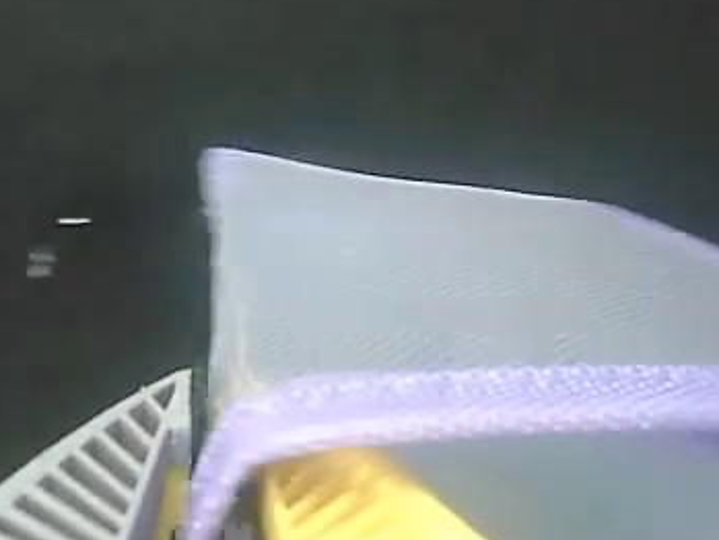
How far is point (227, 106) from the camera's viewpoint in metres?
0.290

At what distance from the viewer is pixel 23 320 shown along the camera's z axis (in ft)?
0.897

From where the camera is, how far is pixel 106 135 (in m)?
0.284

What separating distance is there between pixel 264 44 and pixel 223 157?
43 mm

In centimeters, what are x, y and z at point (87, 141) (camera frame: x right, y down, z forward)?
(-8.4, -4.0, 28.3)

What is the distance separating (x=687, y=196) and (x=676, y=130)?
0.072ft

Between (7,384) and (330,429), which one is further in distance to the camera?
(7,384)

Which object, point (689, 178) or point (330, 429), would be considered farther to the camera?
point (689, 178)

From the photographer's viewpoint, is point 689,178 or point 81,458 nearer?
point 81,458

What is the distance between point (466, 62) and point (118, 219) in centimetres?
12.2

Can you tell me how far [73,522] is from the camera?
9.5cm

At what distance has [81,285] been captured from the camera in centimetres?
27.7

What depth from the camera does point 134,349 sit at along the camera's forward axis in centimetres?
27.7

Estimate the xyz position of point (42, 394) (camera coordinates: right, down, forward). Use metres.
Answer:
(-0.093, 0.036, 0.271)

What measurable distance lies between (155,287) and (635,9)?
0.595 ft

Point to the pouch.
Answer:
(592, 334)

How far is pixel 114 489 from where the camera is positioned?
102 millimetres

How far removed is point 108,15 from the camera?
29.0 centimetres
